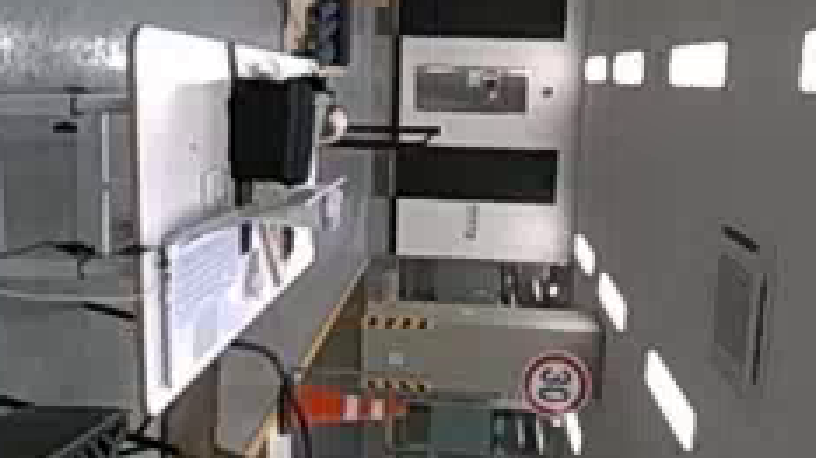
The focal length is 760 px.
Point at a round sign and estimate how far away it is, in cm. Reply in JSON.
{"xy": [555, 375], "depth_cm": 520.0}
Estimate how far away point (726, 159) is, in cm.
443.1
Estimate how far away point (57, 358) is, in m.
2.22
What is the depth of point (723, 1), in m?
4.58
